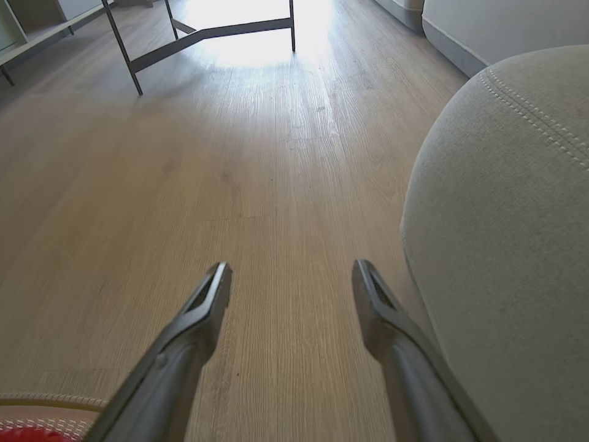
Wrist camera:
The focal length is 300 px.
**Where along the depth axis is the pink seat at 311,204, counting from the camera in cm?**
I don't see the pink seat anywhere in the frame.

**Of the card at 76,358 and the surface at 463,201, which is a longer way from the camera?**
This image doesn't seem to have a card in it.

